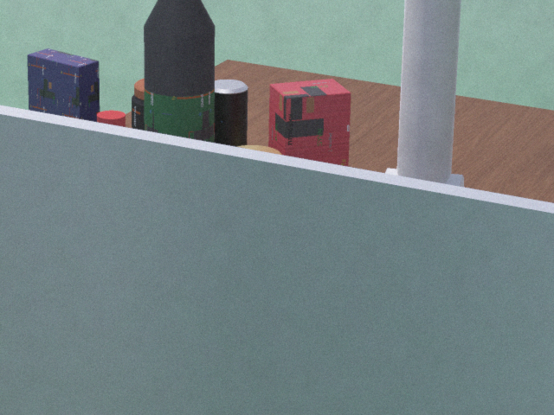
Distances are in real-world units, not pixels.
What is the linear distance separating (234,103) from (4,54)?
252.1cm

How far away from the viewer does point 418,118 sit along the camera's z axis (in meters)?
1.936

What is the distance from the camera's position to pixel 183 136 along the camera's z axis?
2.210 metres

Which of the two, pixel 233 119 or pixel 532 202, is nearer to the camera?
pixel 532 202

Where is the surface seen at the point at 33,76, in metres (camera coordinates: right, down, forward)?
(-0.312, -0.168, 2.281)

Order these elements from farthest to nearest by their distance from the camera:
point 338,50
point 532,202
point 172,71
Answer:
point 338,50 > point 172,71 > point 532,202

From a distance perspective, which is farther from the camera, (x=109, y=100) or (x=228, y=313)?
(x=109, y=100)

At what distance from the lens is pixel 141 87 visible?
2371 mm

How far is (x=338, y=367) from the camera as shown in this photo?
140.5 centimetres

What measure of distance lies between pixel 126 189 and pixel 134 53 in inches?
129.75

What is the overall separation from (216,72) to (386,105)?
30.5 centimetres

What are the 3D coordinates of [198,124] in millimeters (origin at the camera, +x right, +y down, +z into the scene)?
(-97, -104, 2213)

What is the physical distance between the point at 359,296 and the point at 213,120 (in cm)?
89.3

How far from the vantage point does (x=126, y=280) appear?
4.819 ft

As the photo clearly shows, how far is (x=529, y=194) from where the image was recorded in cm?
233.8

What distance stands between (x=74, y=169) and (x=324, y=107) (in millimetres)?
758

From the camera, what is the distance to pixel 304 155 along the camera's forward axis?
2.188 metres

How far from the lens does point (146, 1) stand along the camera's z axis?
465.1 centimetres

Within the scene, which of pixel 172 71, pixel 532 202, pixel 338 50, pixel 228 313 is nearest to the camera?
pixel 532 202

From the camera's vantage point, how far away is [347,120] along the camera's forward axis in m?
2.192

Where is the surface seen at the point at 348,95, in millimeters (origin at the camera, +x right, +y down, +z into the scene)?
(87, -137, 2181)

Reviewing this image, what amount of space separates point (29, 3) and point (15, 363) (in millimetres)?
3212

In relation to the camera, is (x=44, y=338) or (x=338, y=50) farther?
(x=338, y=50)
